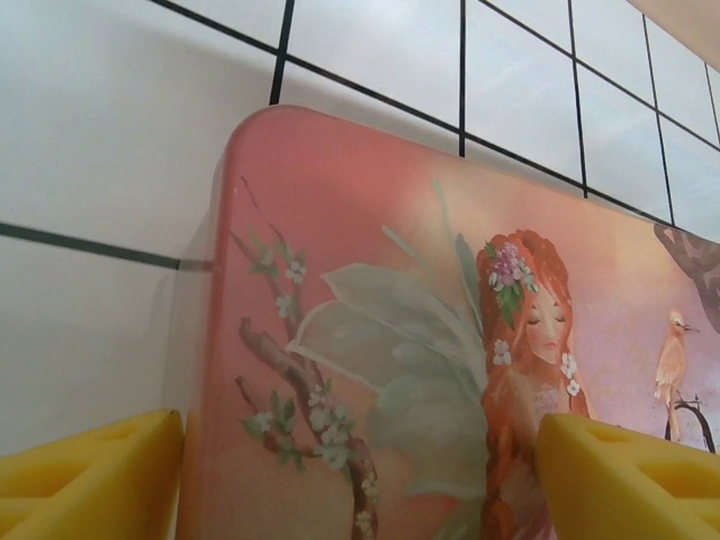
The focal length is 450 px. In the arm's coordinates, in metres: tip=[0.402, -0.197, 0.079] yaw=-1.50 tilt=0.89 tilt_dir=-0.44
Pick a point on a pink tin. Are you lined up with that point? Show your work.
Pink tin: at (371, 339)
Spot straight below the gripper: (364, 434)
Error right in the image: about -0.009 m
Error up in the image: about 0.018 m
Image right, in the arm's axes = (cos(yaw), sin(yaw)) = (cos(-1.50), sin(-1.50)) = (0.071, -0.997)
Image up, in the arm's axes = (-sin(yaw), cos(yaw)) = (0.997, 0.071)
Move = error right * image right + error up * image up = -0.009 * (0.071, -0.997) + 0.018 * (0.997, 0.071) = (0.017, 0.010) m
Target = tip + move = (0.402, -0.197) + (0.017, 0.010) = (0.419, -0.187) m
Distance to move = sqrt(0.017^2 + 0.010^2) = 0.01972 m
Lined up (within 0.02 m)? 0.01972 < 0.02, so yes
